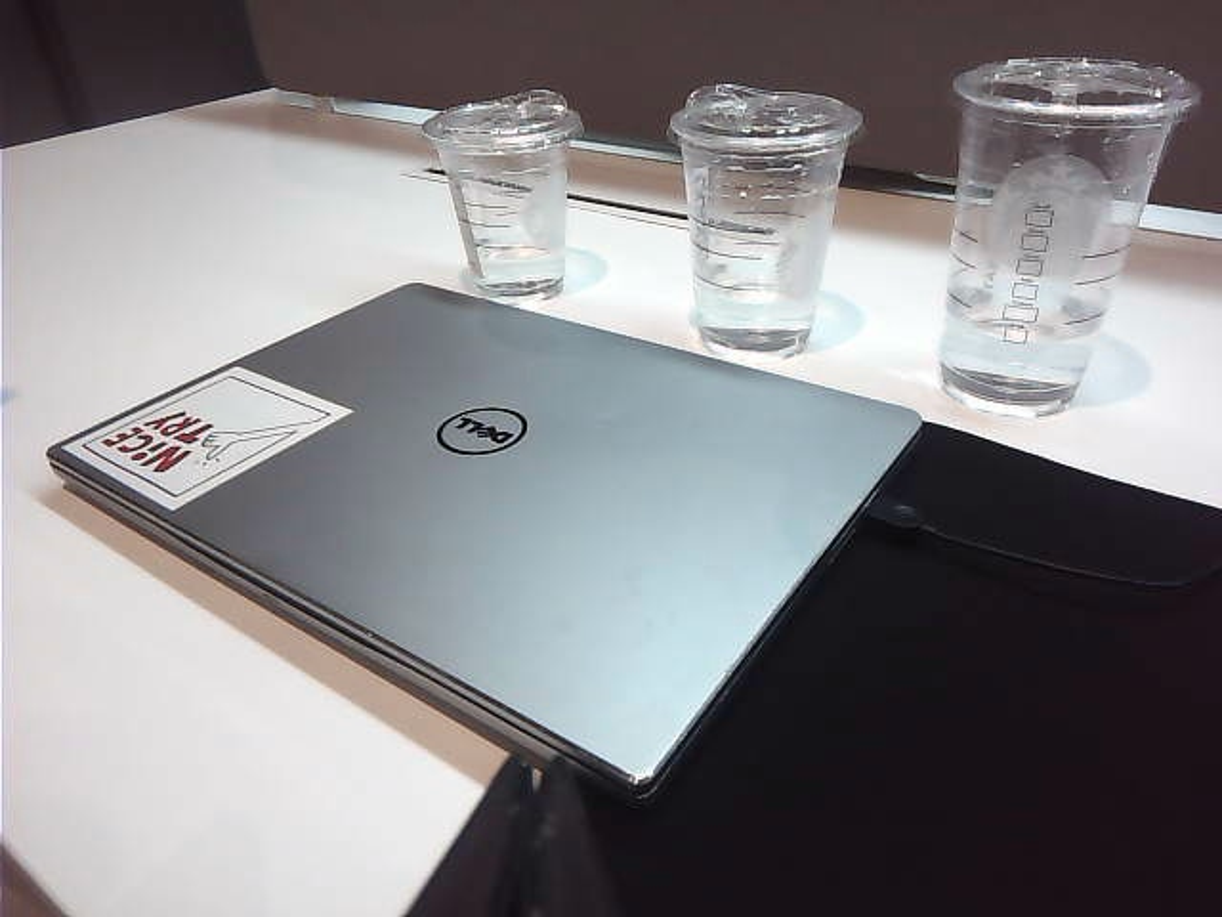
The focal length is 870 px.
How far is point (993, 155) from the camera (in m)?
0.363
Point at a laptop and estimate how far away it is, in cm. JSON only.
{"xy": [518, 497], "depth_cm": 33.9}
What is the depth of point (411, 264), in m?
0.620
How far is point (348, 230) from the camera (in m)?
0.687
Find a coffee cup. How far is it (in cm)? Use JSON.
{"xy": [506, 191], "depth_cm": 51.2}
